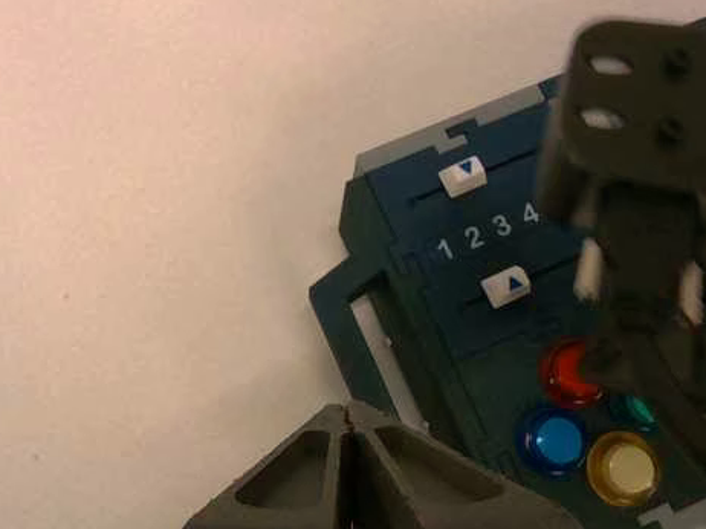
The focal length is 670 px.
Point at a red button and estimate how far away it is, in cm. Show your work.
Position in the image: (569, 375)
Opposite edges: (556, 345), (579, 407)
Apparent size = sqrt((579 - 556)**2 + (407 - 345)**2) = 66 px
Actual size ~ 3.0 cm
Depth = focal length * actual size / apparent size = 670 * 3.0 / 66 = 30.5 cm
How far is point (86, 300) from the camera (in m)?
0.396
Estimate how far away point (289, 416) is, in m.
0.385
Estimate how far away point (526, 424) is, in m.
0.295
